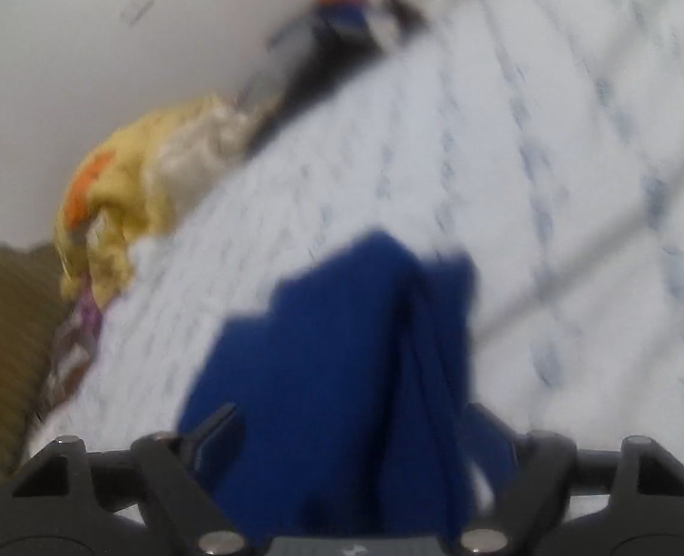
Query: Give the depth of the spot at pixel (x=594, y=462) relative to the camera. Round it. Spell it out.
Result: Seven centimetres.
Query: I need the actual distance from the spot at pixel (x=229, y=230) to the spot at pixel (x=3, y=195), not the on-screen one. Round it. Spell it out.
Result: Two hundred twenty-eight centimetres.
Query: How far from the camera would you say the spot at pixel (x=394, y=5) is? Round it. Spell it out.
Result: Sixty-four centimetres.
Query: nearer the camera? the spot at pixel (x=443, y=219) or the spot at pixel (x=397, y=118)
Result: The spot at pixel (x=443, y=219).
Query: Which is the far one, the spot at pixel (x=3, y=195) or the spot at pixel (x=229, y=230)?
Result: The spot at pixel (x=3, y=195).
